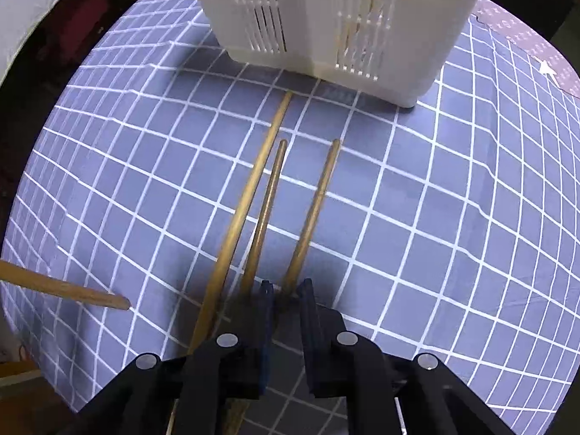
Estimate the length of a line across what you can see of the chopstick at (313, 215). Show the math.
True span: about 8.8 cm
Endpoints: (286, 293), (340, 140)
Span in pixels = sqrt((340 - 286)^2 + (293 - 140)^2) = 162 px
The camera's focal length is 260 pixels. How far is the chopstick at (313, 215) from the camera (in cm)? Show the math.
Distance = focal length * true span / span in pixels = 260 * 8.8 / 162 = 14.1 cm
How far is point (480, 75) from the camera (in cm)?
13.4
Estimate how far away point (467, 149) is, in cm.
12.8
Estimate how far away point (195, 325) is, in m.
0.133
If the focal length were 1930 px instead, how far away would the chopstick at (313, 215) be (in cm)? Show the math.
Distance = focal length * true span / span in pixels = 1930 * 8.8 / 162 = 104.8 cm
